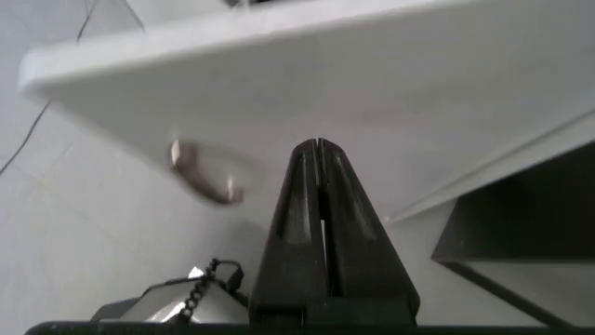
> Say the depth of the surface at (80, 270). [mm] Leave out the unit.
965
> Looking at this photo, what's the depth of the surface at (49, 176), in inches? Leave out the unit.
41.4
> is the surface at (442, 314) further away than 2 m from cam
No
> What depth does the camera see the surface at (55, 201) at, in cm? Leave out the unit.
102.6
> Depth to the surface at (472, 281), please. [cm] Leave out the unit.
85.9
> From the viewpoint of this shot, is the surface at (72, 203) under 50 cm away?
No
